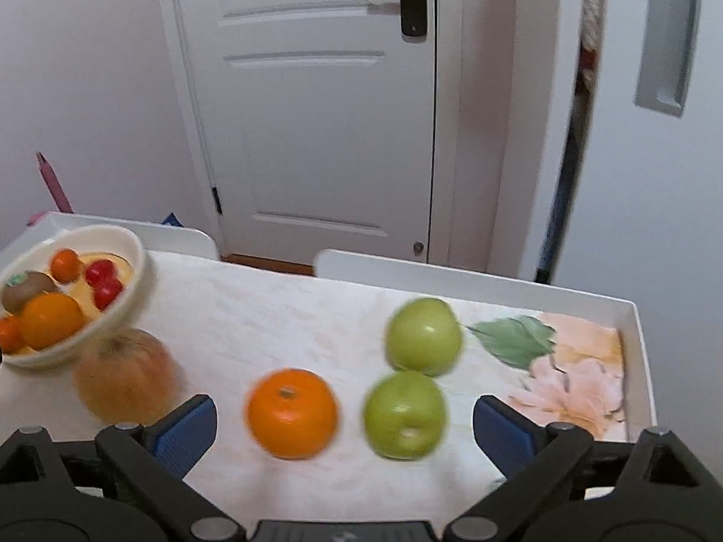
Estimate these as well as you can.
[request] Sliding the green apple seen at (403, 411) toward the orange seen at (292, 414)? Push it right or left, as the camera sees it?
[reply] left
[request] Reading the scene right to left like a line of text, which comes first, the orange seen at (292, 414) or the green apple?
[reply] the green apple
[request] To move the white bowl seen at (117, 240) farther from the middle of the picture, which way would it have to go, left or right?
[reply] left
